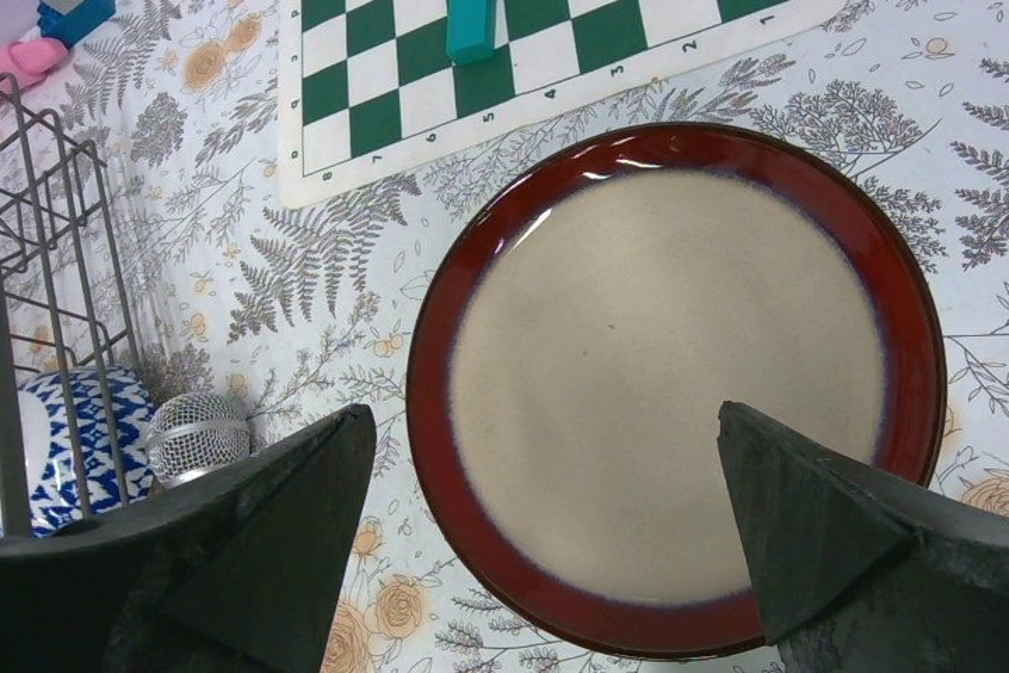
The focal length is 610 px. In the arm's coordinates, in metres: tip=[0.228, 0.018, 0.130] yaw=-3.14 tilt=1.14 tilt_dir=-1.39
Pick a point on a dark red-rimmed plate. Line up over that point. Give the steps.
Dark red-rimmed plate: at (677, 379)
Where the gripper would land: (641, 443)
Offset right in the picture ~ 0.015 m
Offset up in the picture ~ 0.025 m
Picture right, in the arm's axes = (cos(yaw), sin(yaw)) = (cos(-3.14), sin(-3.14)) = (-1.000, -0.002)
Picture up, in the arm's axes = (-sin(yaw), cos(yaw)) = (0.002, -1.000)
Move = offset right * picture right + offset up * picture up = 0.015 * (-1.000, -0.002) + 0.025 * (0.002, -1.000) = (-0.015, -0.025) m
New position = tip + move = (0.228, 0.018) + (-0.015, -0.025) = (0.213, -0.007) m
Distance to move = sqrt((-0.015)**2 + (-0.025)**2) = 0.029 m
Lined up to begin with (within 0.02 m)? 0.029 >= 0.02, so no
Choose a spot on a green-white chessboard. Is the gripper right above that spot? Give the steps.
Green-white chessboard: at (369, 84)
Where the gripper would land: (641, 443)
Offset right in the picture ~ -0.170 m
Offset up in the picture ~ 0.226 m
Picture right, in the arm's axes = (cos(yaw), sin(yaw)) = (cos(-3.14), sin(-3.14)) = (-1.000, -0.002)
Picture up, in the arm's axes = (-sin(yaw), cos(yaw)) = (0.002, -1.000)
Move = offset right * picture right + offset up * picture up = -0.170 * (-1.000, -0.002) + 0.226 * (0.002, -1.000) = (0.170, -0.226) m
New position = tip + move = (0.228, 0.018) + (0.170, -0.226) = (0.398, -0.208) m
Distance to move = sqrt(0.170**2 + (-0.226)**2) = 0.283 m
Lined up (within 0.02 m)? 0.283 >= 0.02, so no
